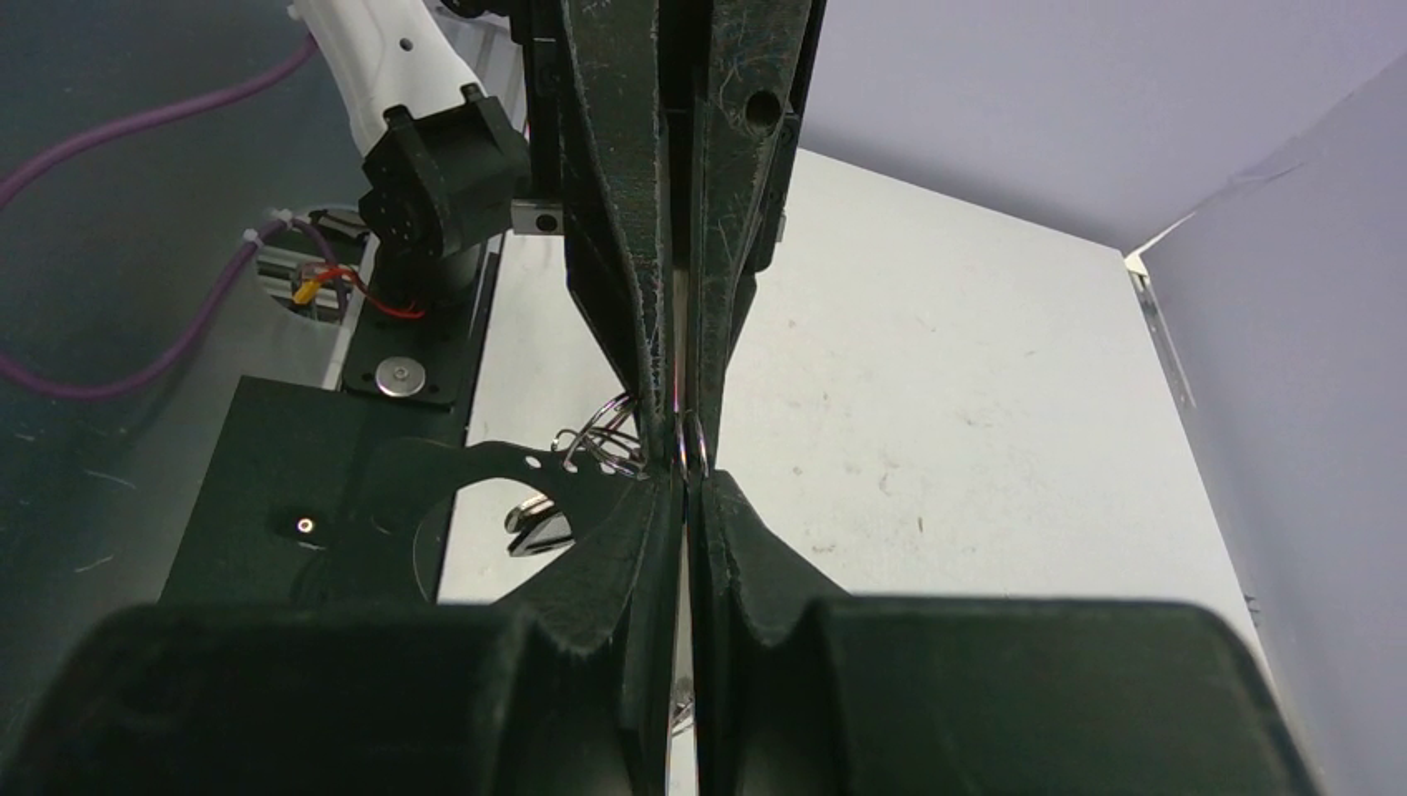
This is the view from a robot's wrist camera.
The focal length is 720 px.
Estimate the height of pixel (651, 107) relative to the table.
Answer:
0.344 meters
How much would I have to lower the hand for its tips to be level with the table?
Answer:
0.309 meters
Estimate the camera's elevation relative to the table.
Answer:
0.440 meters
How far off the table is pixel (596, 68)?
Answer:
0.345 meters
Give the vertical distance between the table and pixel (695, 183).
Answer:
0.337 meters
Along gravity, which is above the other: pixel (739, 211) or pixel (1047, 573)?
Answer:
pixel (739, 211)
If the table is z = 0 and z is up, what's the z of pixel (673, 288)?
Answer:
0.322 meters
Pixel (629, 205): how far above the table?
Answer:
0.332 meters
